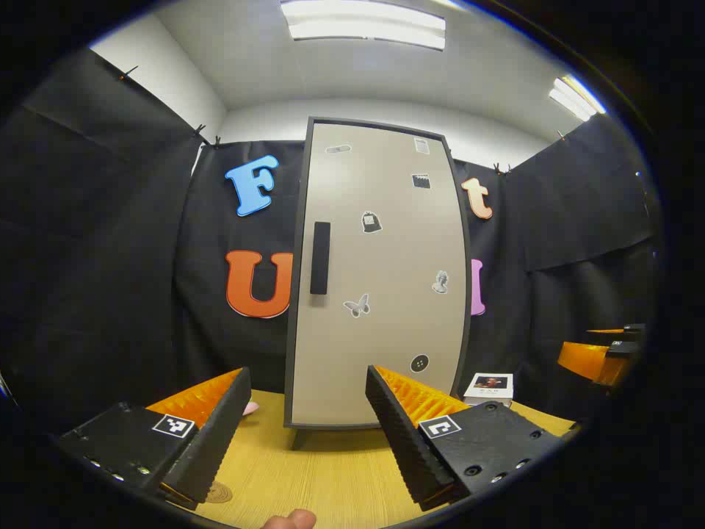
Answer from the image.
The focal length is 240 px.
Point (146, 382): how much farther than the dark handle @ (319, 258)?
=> 107 millimeters
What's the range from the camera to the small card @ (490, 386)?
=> 489 millimeters
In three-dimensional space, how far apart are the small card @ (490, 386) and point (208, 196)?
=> 1346 millimeters
